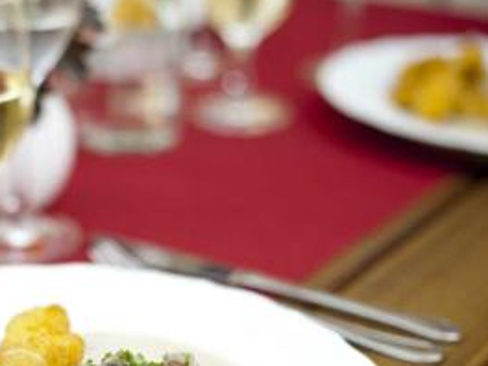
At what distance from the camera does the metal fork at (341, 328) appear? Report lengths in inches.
Estimated at 31.7 in.

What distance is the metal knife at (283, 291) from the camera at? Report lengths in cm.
Estimated at 83.6 cm.

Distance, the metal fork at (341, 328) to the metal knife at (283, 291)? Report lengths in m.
0.043 m

